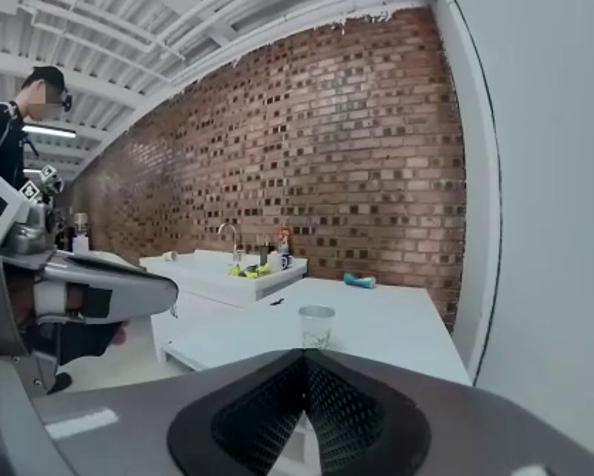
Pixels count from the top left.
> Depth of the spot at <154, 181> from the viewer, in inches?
83.2 inches
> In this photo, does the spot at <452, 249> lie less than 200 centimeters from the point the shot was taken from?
yep
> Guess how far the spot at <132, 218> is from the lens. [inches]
93.7 inches
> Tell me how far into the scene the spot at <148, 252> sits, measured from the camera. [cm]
217.3 centimeters
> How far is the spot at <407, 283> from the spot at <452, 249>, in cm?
28.7 centimeters
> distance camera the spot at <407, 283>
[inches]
40.0 inches
